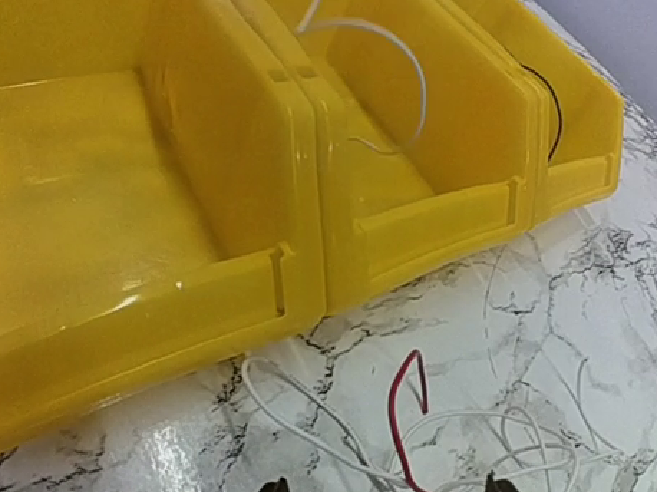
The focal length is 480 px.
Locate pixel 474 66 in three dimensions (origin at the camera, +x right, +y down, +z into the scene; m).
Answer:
(0.067, -0.085, 0.209)

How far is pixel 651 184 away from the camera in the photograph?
0.393m

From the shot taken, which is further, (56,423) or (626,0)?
(626,0)

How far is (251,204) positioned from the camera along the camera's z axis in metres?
0.152

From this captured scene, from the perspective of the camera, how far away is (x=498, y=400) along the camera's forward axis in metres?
0.190

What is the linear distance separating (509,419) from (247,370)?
0.111 metres

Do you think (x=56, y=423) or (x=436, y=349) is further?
(x=436, y=349)

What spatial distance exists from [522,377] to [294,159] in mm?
146

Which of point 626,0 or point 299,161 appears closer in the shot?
point 299,161

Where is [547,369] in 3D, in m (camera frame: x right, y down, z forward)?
(0.104, 0.059, 0.210)

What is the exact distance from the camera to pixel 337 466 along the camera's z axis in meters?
0.154

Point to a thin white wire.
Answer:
(360, 23)

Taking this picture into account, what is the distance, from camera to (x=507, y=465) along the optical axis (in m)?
0.172

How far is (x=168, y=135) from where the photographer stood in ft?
0.681

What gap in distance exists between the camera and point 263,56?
0.453 ft

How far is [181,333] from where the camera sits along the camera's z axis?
126 mm

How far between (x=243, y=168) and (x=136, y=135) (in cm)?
8.3

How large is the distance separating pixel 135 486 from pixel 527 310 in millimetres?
193
